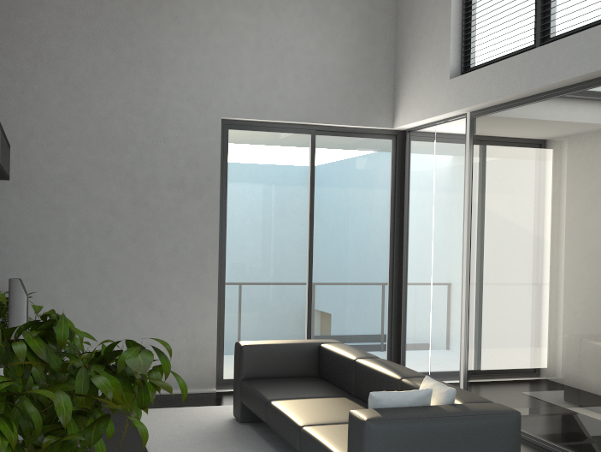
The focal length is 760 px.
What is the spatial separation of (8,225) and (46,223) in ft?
1.08

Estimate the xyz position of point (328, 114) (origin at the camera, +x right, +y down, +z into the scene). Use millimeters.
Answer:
(286, -1142, 7810)

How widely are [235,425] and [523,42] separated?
12.7 ft

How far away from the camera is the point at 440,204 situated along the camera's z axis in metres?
7.39

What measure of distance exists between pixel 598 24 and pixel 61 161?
4.62 m

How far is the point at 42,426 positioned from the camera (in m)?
1.05

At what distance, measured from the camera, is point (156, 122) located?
285 inches

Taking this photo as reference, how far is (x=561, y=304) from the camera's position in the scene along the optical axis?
566cm

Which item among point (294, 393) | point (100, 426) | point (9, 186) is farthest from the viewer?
point (9, 186)

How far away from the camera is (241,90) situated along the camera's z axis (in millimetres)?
7511

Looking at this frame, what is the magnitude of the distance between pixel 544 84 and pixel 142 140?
11.9 ft

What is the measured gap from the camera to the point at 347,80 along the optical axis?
7.87 metres

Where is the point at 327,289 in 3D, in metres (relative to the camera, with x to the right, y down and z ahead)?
(0.28, 0.67, 7.94)

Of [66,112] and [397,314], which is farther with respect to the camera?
[397,314]

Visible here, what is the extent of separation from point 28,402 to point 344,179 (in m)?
7.06

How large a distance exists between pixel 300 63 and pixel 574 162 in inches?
124

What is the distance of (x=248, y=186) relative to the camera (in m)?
7.64

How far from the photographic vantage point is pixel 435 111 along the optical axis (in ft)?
23.6

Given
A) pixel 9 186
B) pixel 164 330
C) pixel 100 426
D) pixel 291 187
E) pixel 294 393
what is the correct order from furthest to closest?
pixel 291 187 > pixel 164 330 > pixel 9 186 > pixel 294 393 > pixel 100 426

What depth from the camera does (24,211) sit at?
6843mm

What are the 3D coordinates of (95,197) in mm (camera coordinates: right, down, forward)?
(-1927, -269, 7048)

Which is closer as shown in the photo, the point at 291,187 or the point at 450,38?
the point at 450,38
